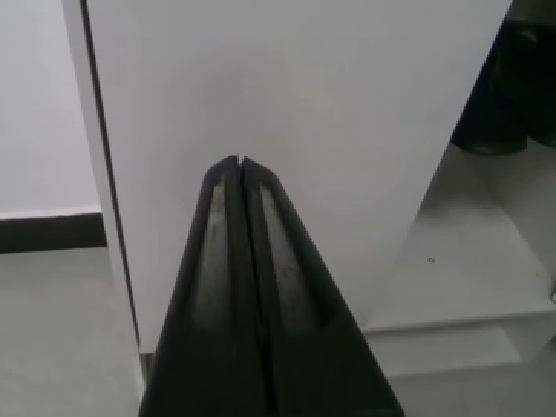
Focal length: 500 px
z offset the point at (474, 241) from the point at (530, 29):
12.3 centimeters.
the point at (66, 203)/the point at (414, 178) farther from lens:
The point at (66, 203).
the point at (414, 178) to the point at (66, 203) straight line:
48.5 centimeters.
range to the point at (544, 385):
69.3 centimeters.
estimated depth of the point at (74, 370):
60.3 centimeters.
